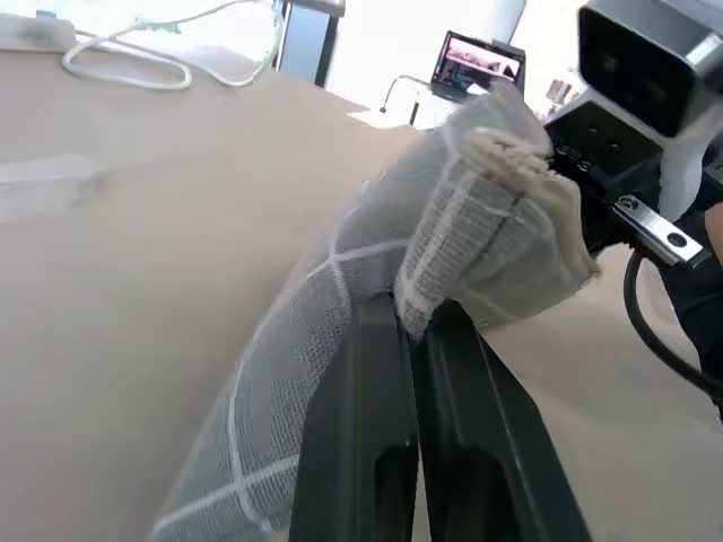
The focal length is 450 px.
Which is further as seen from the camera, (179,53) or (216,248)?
(179,53)

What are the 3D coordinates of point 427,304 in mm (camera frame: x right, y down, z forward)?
(10, 6, 74)

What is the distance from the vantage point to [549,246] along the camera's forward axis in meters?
0.074

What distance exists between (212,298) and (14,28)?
0.415 metres

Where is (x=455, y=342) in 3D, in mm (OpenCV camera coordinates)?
(14, 11, 70)

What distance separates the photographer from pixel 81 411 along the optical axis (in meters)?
0.139

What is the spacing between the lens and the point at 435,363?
2.63 inches

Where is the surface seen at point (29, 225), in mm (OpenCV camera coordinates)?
(-162, -22, 212)

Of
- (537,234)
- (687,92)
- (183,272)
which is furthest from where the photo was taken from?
(183,272)

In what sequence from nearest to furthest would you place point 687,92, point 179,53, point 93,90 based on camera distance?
point 687,92 → point 93,90 → point 179,53

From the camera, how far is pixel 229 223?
27.0 cm

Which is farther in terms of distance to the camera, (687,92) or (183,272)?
(183,272)

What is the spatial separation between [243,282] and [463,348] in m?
0.172

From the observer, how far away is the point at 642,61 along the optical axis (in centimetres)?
12.8

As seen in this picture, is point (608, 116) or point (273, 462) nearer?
point (273, 462)

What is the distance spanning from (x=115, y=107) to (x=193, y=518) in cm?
39.3

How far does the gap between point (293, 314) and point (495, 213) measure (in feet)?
0.181

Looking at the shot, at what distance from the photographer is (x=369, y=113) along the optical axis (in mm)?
663

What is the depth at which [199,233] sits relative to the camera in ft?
0.820

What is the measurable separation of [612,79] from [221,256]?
190 mm

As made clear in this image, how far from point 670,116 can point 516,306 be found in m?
0.092

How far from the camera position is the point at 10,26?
41.5cm

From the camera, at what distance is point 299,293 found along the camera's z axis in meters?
0.106
